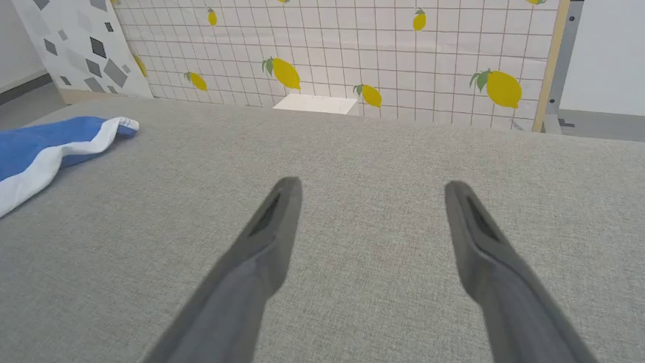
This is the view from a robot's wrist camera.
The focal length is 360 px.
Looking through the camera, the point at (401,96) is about 0.92 m away.
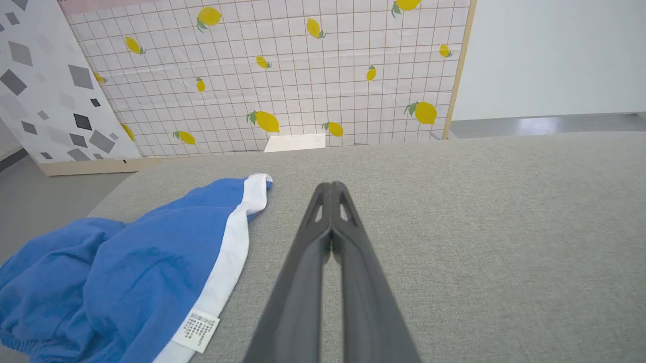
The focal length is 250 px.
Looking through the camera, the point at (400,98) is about 0.87 m away.
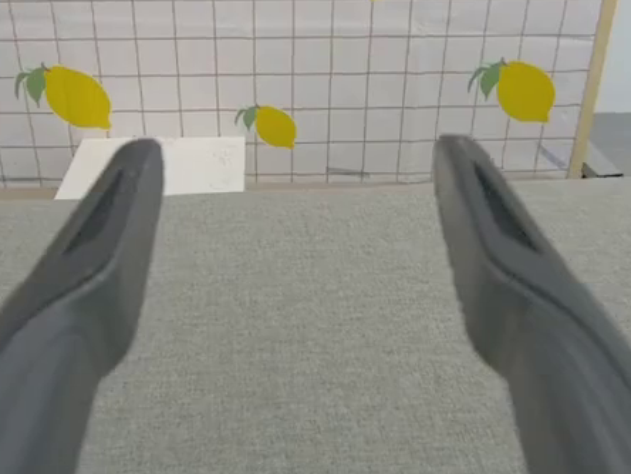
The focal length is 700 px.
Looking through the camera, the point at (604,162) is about 1.02 m away.
